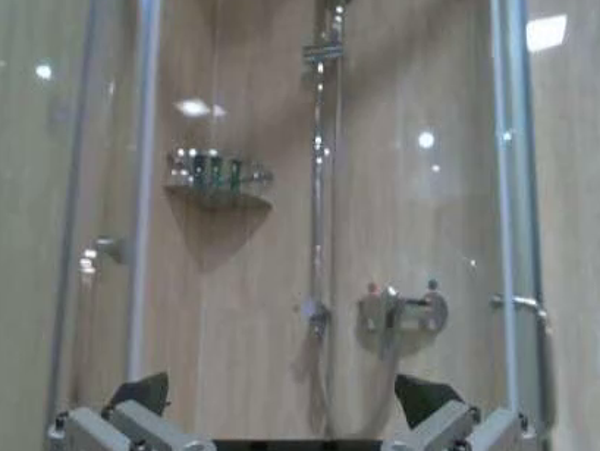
The z-distance from the camera to the point at [546, 253] is 109.5 cm.
The segment joining the point at [443, 294] and the point at [534, 13] has a length of 54.7 cm.
The estimated distance from the point at [546, 253] to the point at [371, 319] is 39.5 cm.
The scene depth at the point at [443, 294] is 117.6 cm.
Of the point at [591, 168] and the point at [185, 353], the one farther from the camera is the point at [185, 353].
The camera is separated from the point at [371, 319] by 118.0 cm.
The real-world distance between the point at [591, 168] and the point at [184, 341] is approximately 105.2 cm.
